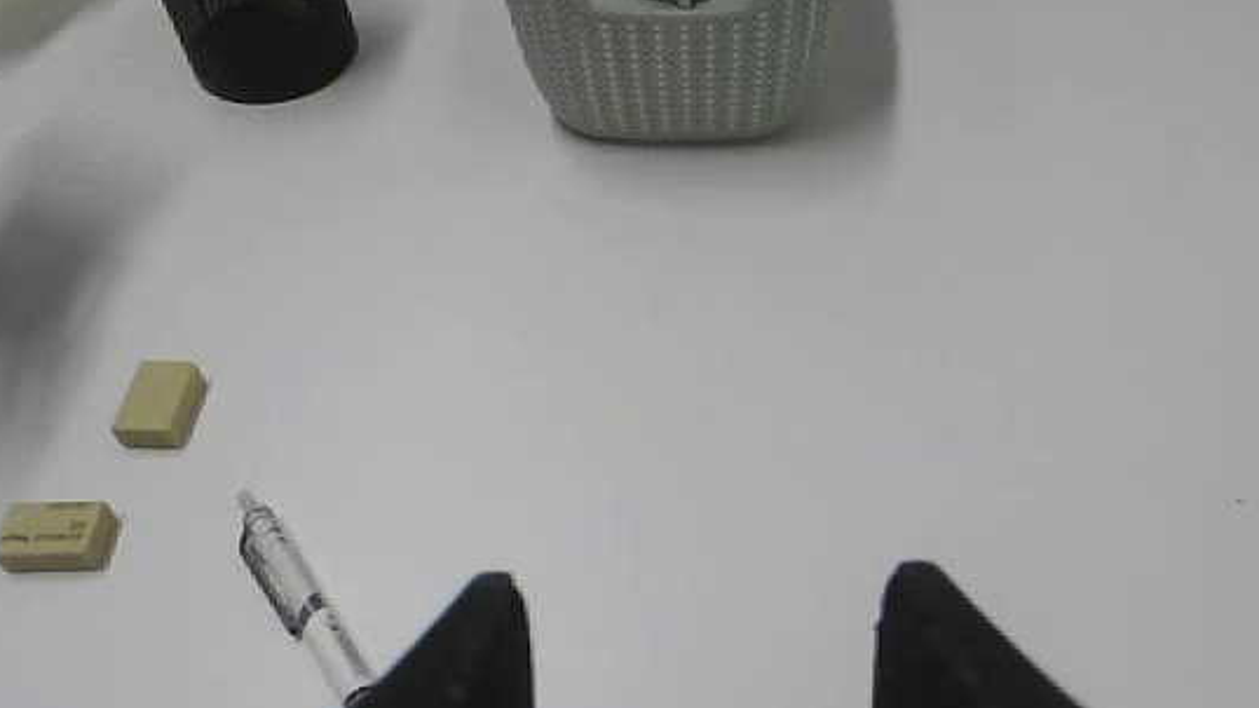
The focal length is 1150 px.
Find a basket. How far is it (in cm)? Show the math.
Position in the image: (629, 69)
Edges: (514, 21), (831, 21)
Apparent size = 831 - 514 = 317 px
Real size ≈ 13.1 cm
Distance from the camera = focal length · real size / apparent size = 1150 · 13.1 / 317 = 47.5 cm
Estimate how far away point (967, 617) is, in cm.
10.5
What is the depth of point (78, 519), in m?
0.386
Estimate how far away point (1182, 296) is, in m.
0.458
